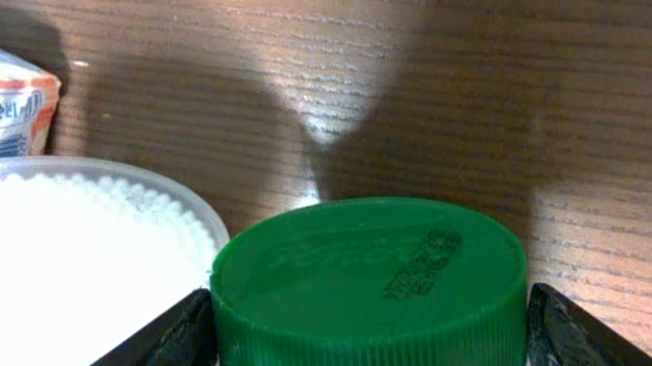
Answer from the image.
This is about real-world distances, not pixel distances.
How distant is the spot at (254, 247) from the spot at (39, 251)? Answer in a sentence. Answer: As the crow flies, the spot at (39, 251) to the spot at (254, 247) is 2.9 inches.
distance from camera to the spot at (60, 283)? Answer in a sentence. Answer: The z-distance from the camera to the spot at (60, 283) is 5.3 inches.
What is the distance between the spot at (480, 316) and the spot at (279, 63), measured point to point? Answer in a sentence. Answer: Measured point to point, the spot at (480, 316) and the spot at (279, 63) are 3.4 inches apart.
i need the depth for the spot at (279, 63)
Answer in a sentence. Answer: The spot at (279, 63) sits 5.0 inches from the camera.
